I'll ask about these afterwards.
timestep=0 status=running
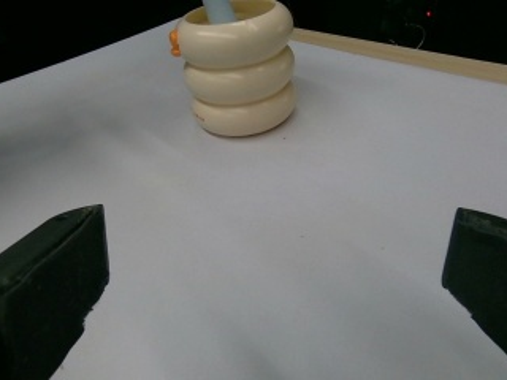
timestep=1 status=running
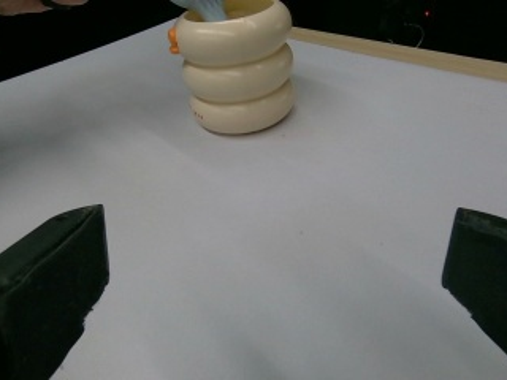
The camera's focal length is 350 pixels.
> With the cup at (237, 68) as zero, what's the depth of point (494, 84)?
5.8 centimeters
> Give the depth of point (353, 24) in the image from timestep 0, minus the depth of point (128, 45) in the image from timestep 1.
79.9 centimeters
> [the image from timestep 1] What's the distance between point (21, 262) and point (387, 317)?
16.8 centimeters
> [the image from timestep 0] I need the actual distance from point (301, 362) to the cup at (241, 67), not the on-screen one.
21.6 centimeters
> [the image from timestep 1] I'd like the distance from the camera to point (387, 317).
17.7 centimeters
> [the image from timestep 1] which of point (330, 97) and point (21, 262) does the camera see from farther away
Point (330, 97)
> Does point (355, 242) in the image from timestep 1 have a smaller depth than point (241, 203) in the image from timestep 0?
Yes
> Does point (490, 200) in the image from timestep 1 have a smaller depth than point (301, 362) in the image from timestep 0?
No
